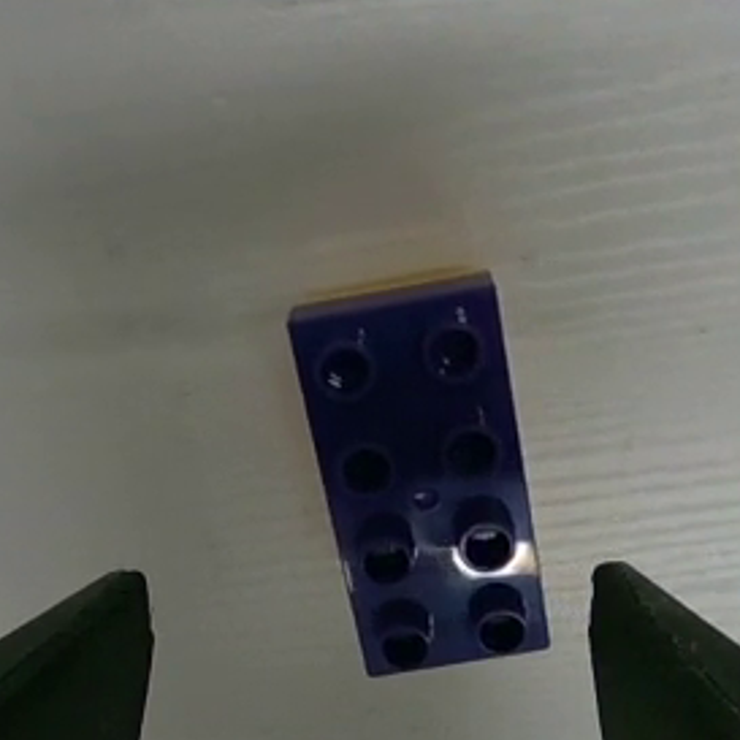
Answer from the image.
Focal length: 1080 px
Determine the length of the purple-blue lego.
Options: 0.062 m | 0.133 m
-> 0.062 m
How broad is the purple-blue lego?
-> 0.030 m
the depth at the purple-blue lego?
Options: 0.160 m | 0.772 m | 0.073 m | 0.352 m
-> 0.160 m
